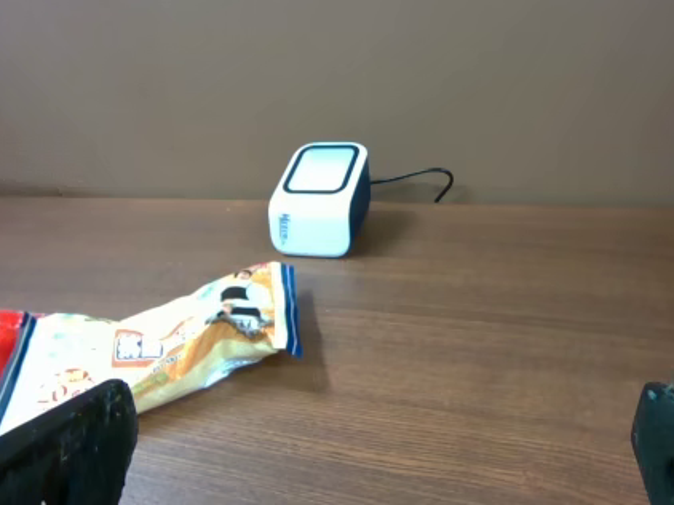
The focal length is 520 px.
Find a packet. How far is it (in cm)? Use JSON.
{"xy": [174, 347], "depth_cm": 35.8}
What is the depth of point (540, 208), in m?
0.595
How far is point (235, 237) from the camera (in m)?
0.604
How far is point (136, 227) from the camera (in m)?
0.657
